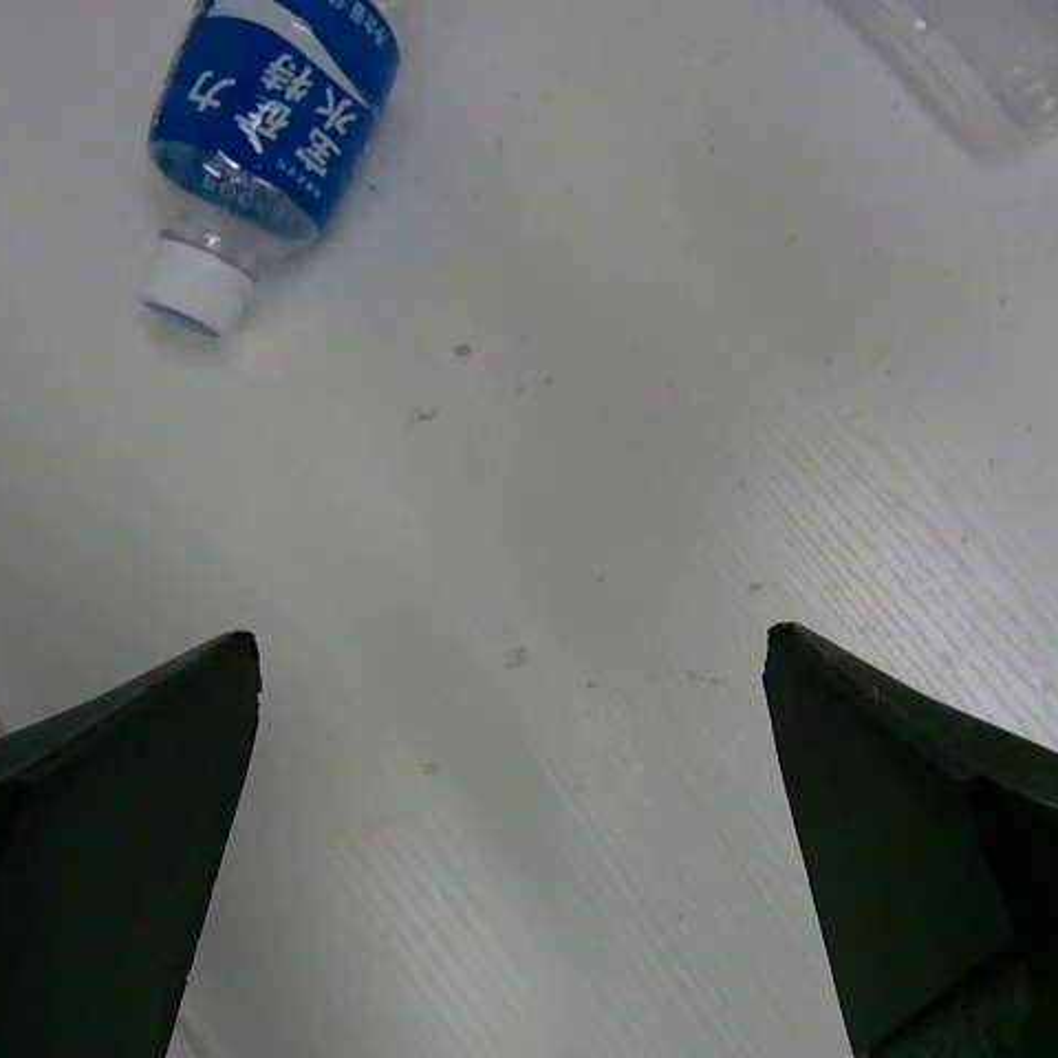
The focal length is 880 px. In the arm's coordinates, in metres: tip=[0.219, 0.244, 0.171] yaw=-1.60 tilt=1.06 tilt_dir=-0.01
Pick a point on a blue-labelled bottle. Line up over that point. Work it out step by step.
Blue-labelled bottle: at (276, 93)
Spot straight below the gripper: (547, 672)
Error right in the image ≈ -0.075 m
Error up in the image ≈ 0.170 m
Image right, in the arm's axes = (cos(yaw), sin(yaw)) = (cos(-1.60), sin(-1.60)) = (-0.029, -1.000)
Image up, in the arm's axes = (-sin(yaw), cos(yaw)) = (1.000, -0.029)
Move = error right × image right + error up × image up = -0.075 × (-0.029, -1.000) + 0.170 × (1.000, -0.029) = (0.172, 0.070) m
New position = tip + move = (0.219, 0.244) + (0.172, 0.070) = (0.391, 0.314) m
Length of the move = √(0.172² + 0.070²) = 0.186 m
Already lined up (within 0.02 m)? 0.186 ≥ 0.02, so no
